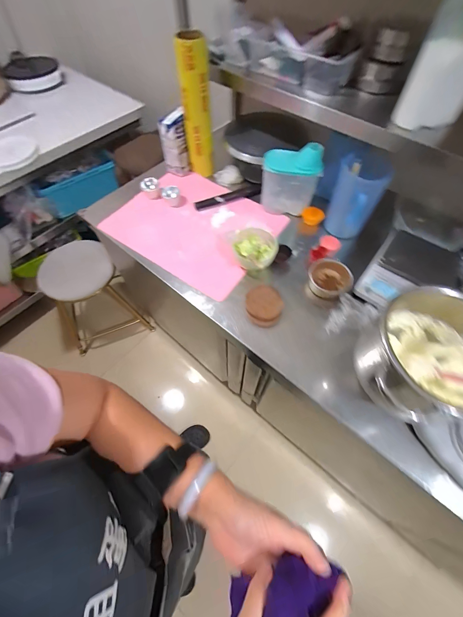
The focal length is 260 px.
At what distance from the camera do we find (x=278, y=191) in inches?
33.47

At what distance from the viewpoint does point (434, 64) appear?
1.759ft

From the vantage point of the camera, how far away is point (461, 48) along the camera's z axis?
1.676 feet

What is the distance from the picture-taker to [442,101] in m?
0.581

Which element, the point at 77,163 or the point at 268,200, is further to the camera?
the point at 77,163

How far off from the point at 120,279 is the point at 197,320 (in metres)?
0.706

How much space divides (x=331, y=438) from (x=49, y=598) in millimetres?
1114

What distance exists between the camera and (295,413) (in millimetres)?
1180

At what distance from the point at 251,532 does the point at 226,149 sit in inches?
41.54

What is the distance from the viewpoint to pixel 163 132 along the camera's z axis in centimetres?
88.2

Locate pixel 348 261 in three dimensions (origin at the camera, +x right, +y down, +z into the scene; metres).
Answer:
(0.393, -0.159, 0.876)

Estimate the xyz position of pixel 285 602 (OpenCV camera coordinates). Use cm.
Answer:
(5.0, 27.2, 24.1)

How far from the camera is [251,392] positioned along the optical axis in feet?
3.397

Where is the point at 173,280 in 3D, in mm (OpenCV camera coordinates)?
(-165, -80, 746)

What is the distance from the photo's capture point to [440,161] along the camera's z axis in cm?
77.3

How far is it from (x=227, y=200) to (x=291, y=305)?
17.66 inches

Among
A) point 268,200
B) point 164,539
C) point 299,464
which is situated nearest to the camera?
point 164,539

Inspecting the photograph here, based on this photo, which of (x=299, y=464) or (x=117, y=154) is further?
(x=117, y=154)

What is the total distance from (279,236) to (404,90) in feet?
1.402

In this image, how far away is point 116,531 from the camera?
24.0cm

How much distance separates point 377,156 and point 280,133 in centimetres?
41.9

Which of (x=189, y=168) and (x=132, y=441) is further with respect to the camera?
(x=189, y=168)

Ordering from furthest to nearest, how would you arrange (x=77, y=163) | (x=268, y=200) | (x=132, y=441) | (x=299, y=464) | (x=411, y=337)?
1. (x=77, y=163)
2. (x=299, y=464)
3. (x=268, y=200)
4. (x=411, y=337)
5. (x=132, y=441)
